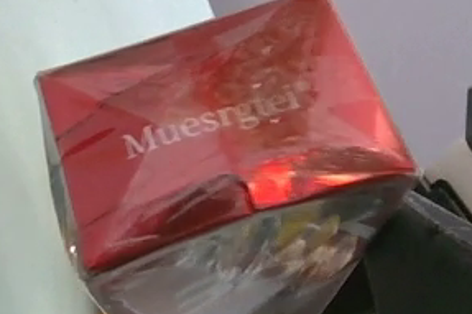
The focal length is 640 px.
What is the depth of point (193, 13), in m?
0.75
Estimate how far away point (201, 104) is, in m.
0.11
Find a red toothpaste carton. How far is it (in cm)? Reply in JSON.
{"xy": [229, 158], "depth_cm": 10.7}
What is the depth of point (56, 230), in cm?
46.5
